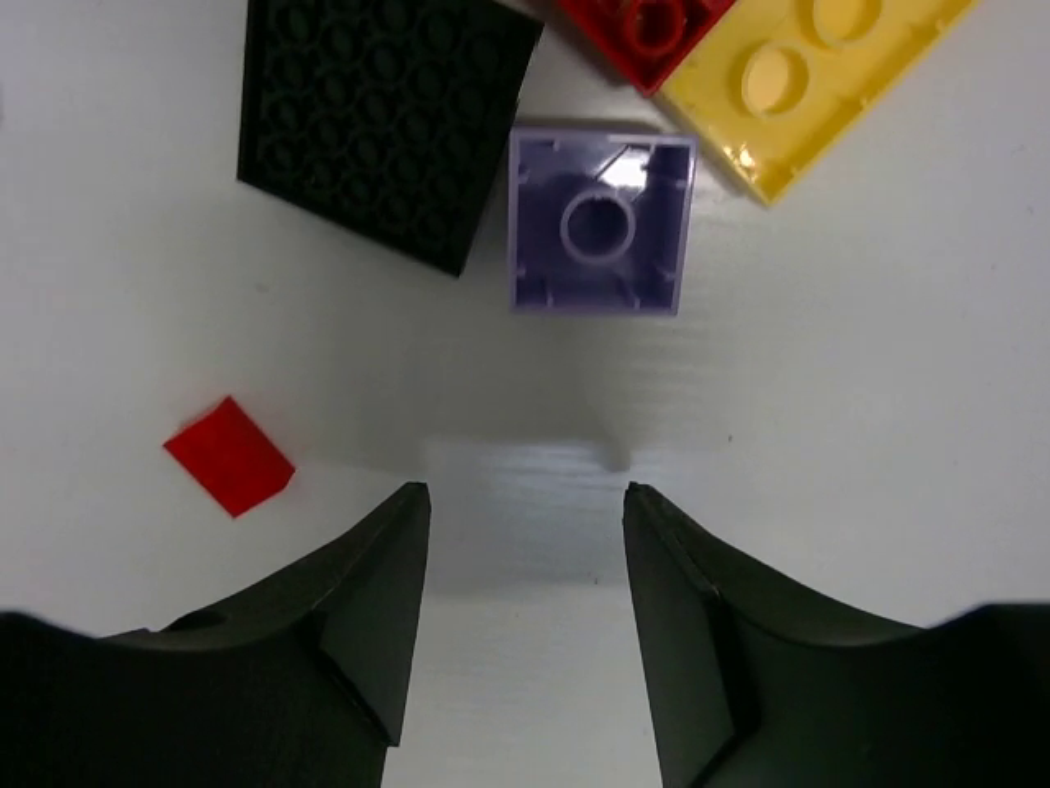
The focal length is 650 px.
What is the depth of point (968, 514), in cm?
16.8
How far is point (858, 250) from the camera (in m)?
0.137
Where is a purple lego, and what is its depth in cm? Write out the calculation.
Pixel: (599, 197)
Edges: (593, 310), (604, 132)
Apparent size = sqrt((604 - 593)^2 + (310 - 132)^2) = 178 px
True size: about 3.2 cm
Depth = focal length * true size / apparent size = 650 * 3.2 / 178 = 11.7 cm
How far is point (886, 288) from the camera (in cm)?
14.1
